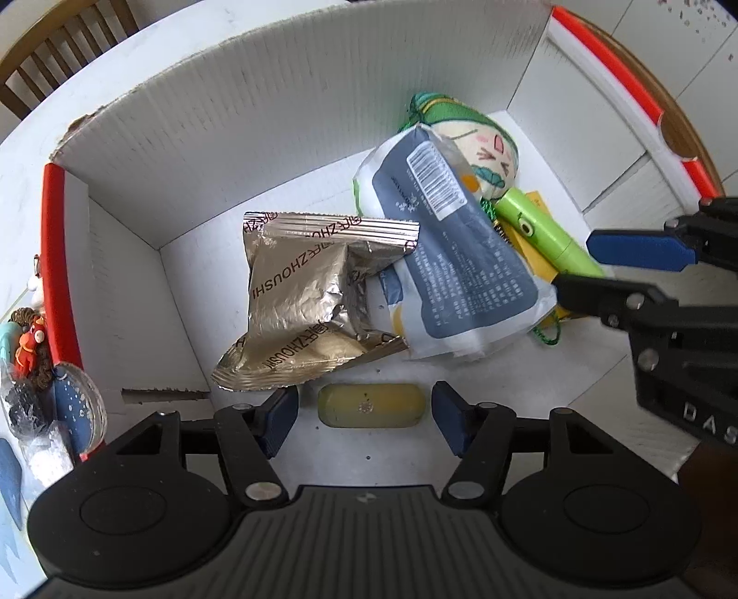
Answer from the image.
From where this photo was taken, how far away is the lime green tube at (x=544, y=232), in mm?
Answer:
approximately 152 millimetres
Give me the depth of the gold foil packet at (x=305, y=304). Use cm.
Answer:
approximately 13.8 centimetres
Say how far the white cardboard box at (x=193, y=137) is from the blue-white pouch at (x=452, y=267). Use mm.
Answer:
approximately 136 millimetres
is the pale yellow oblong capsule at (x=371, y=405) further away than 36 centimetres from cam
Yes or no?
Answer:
no
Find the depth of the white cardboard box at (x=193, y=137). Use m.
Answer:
approximately 0.134 metres
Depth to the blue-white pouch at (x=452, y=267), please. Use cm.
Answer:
approximately 15.1 centimetres
